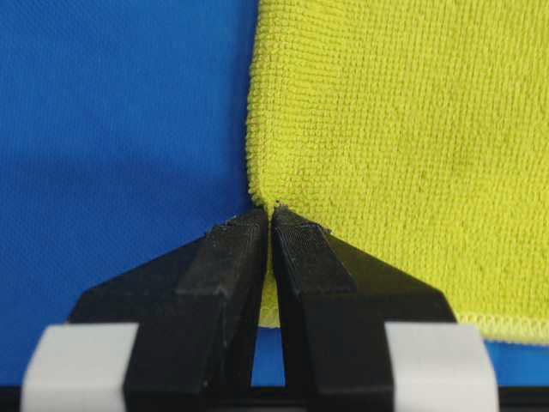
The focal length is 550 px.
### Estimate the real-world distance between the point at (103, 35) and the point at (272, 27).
Around 4.7 cm.

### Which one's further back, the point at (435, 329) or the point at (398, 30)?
The point at (398, 30).

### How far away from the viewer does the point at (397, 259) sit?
Around 15.1 cm.

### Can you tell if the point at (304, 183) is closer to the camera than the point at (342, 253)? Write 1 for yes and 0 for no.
0

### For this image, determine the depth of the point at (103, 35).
Around 15.1 cm.

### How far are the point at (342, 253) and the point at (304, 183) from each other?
Around 4.3 cm.

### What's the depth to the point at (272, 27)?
Around 14.8 cm.

